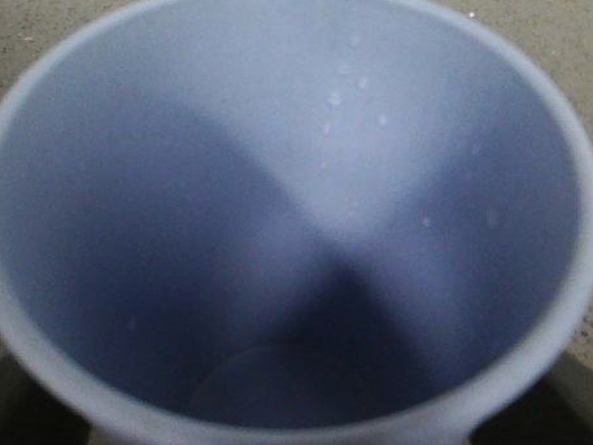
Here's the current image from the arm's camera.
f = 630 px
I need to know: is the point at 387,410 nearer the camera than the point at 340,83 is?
no
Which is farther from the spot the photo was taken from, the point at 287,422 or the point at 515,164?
the point at 287,422
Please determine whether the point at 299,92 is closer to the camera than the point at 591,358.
yes
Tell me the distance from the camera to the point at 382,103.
12.9 cm
